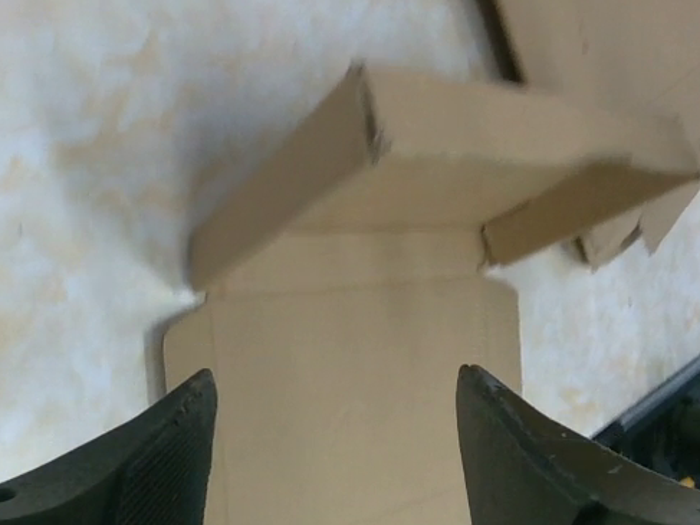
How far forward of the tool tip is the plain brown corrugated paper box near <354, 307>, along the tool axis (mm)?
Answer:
135
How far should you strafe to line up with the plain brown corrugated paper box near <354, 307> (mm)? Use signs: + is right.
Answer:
7
